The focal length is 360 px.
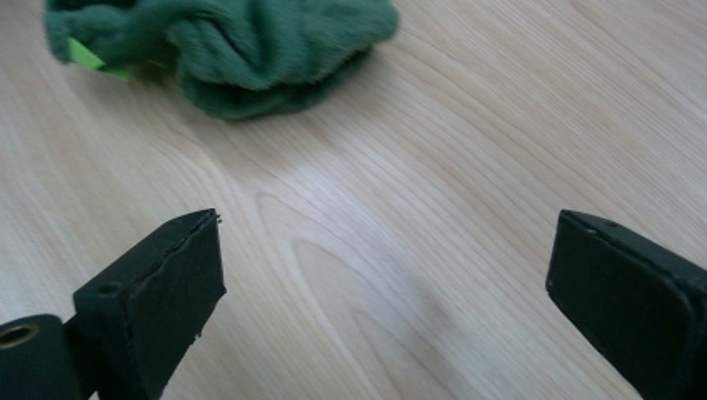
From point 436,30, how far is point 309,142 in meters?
0.103

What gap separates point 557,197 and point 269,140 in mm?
141

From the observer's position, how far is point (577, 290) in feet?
0.272

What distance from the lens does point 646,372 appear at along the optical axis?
66mm

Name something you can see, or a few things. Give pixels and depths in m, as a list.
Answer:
- cloth [225,45]: 0.134 m
- light green tag [89,55]: 0.151 m

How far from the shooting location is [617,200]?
0.570ft

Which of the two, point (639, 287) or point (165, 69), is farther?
point (165, 69)

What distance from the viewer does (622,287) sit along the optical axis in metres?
0.070

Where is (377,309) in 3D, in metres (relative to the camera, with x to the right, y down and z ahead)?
(0.010, 0.045, 0.149)

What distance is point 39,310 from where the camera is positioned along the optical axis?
0.143m

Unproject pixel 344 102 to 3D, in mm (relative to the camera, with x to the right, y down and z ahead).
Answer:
(-4, -50, 187)

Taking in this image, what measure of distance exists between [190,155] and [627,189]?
212 millimetres

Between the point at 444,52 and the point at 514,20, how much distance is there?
5.2 cm

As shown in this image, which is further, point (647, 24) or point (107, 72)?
point (647, 24)

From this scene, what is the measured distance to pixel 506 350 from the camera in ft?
0.477

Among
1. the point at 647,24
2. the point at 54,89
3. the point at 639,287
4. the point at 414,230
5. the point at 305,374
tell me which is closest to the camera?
the point at 639,287

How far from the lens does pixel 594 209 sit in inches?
6.75

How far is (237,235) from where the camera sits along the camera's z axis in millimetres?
158
